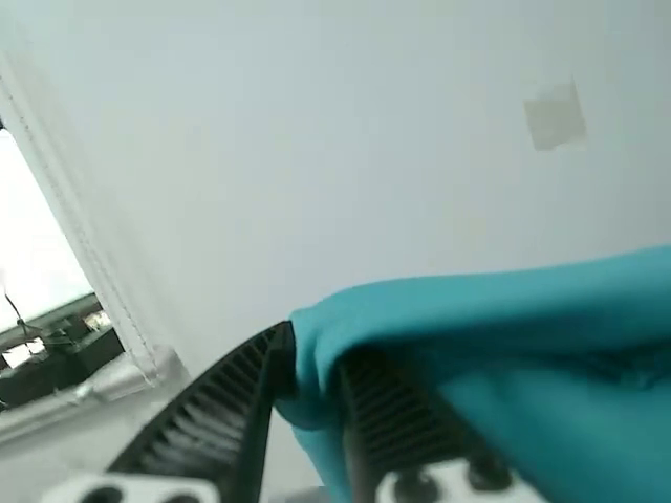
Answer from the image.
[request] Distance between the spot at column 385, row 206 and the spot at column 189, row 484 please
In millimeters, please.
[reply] 525 mm
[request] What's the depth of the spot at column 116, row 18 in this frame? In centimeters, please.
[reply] 57.8 cm
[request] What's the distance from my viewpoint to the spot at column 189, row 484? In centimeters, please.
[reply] 7.2 cm
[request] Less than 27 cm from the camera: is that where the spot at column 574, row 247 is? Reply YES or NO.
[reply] NO
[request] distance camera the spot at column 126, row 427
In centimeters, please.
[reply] 66.8 cm
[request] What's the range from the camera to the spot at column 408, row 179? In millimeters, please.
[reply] 573 mm
